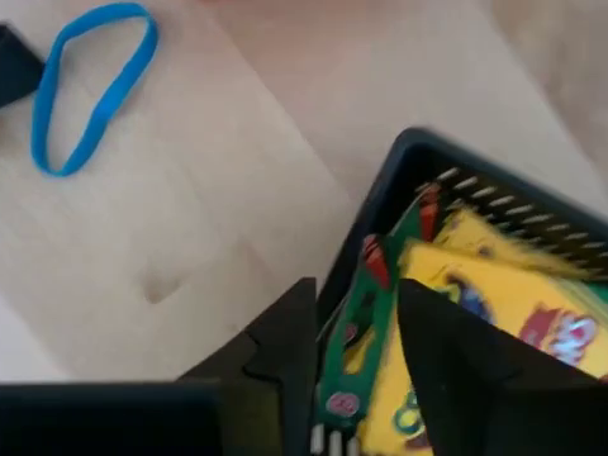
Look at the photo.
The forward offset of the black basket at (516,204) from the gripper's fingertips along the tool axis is 2.9 cm.
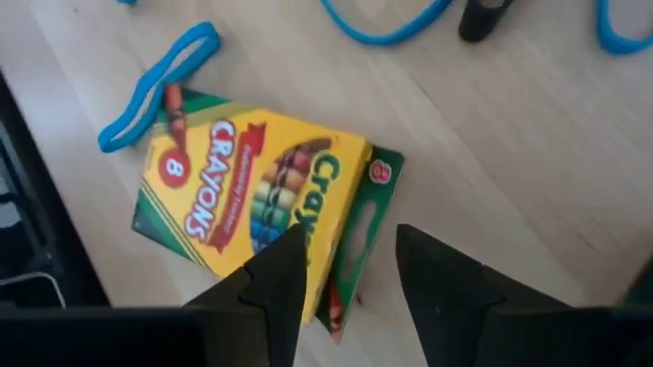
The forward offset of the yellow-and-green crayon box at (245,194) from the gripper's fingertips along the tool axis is 2.4 cm.
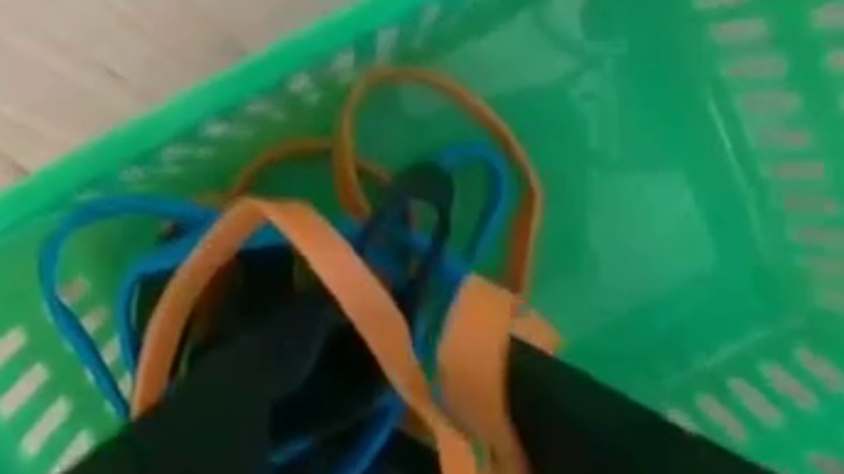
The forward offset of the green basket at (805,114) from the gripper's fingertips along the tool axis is 3.8 cm.
